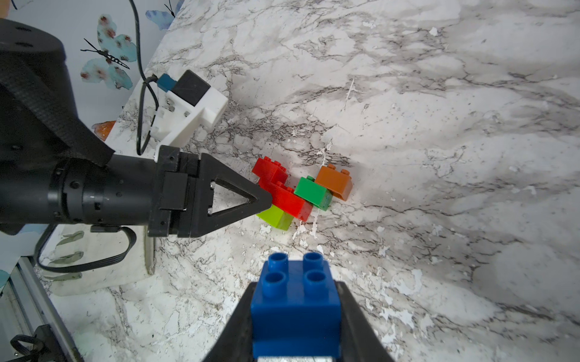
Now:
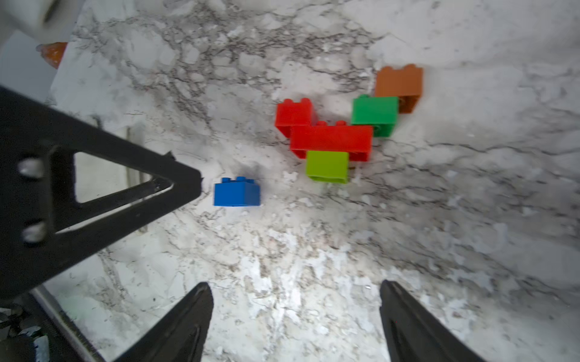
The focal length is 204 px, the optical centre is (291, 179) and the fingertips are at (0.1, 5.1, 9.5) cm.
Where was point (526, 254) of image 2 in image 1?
[436, 296]
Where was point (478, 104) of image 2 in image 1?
[397, 176]
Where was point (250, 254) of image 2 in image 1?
[232, 294]
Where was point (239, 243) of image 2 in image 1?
[224, 285]
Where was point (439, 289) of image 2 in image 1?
[374, 326]
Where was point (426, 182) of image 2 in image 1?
[363, 235]
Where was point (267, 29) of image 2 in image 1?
[254, 118]
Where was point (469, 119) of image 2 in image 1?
[391, 187]
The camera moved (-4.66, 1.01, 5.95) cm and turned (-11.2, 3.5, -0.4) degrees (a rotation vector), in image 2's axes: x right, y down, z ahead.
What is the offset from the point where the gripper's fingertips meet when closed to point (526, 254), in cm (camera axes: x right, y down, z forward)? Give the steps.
Match in image 1: (436, 296)
Lens distortion: small
With the camera's turn undone = (436, 296) rotated by (11.2, -3.5, 0.4) degrees = (407, 245)
Disparity in x = 407 - 526 = -119 px
Pixels from centre = 407 - 291 = 116 px
Depth = (focal length * move right - pixels from centre * move ahead) / disparity = (204 * (-4.66) - 116 * 5.95) / (-119) = (-950.64 - 690.2) / (-119) = -1640.84 / (-119) = 13.8 cm
Right of the camera ~ 16.0 cm
Down from the camera ~ 4.8 cm
From the fingertips = (right, down, depth) - fingertips = (16.0, 4.8, 13.8) - (0.1, 5.1, 9.5) = (15.9, -0.3, 4.3) cm
Would the fingertips close on that exact spot? no
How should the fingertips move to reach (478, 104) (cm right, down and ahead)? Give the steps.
Match in image 1: (397, 176)
Lens distortion: small
With the camera's turn undone = (397, 176) rotated by (11.2, -3.5, 0.4) degrees = (384, 137)
Disparity in x = 384 - 478 = -94 px
Pixels from centre = 384 - 291 = 93 px
Depth = (focal length * move right - pixels from centre * move ahead) / disparity = (204 * (-4.66) - 93 * 5.95) / (-94) = (-950.64 - 553.35) / (-94) = -1503.99 / (-94) = 16.0 cm
Right of the camera ~ 14.8 cm
Down from the camera ~ -5.6 cm
From the fingertips = (right, down, depth) - fingertips = (14.8, -5.6, 16.0) - (0.1, 5.1, 9.5) = (14.7, -10.7, 6.5) cm
Would the fingertips close on that exact spot? no
